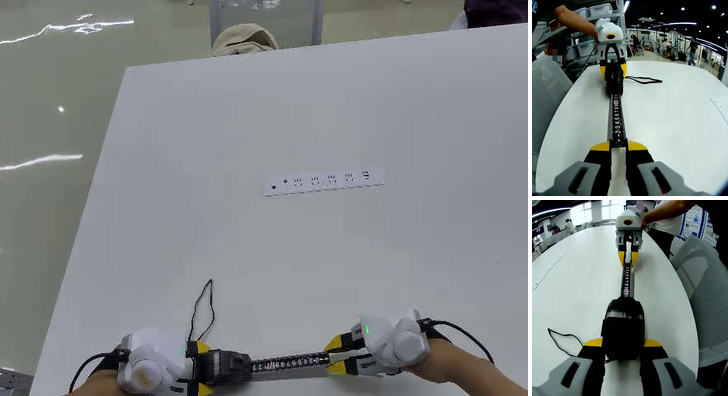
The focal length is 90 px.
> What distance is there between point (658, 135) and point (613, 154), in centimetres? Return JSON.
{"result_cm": 9.2}
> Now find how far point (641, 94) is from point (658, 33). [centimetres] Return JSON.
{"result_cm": 676.4}
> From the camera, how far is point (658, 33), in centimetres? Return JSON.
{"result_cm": 473.6}
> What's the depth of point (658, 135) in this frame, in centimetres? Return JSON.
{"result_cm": 15.2}
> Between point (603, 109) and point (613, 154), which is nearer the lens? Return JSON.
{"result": "point (613, 154)"}
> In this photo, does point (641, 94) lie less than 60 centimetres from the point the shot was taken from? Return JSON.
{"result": true}
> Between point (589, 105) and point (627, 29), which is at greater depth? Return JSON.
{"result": "point (627, 29)"}
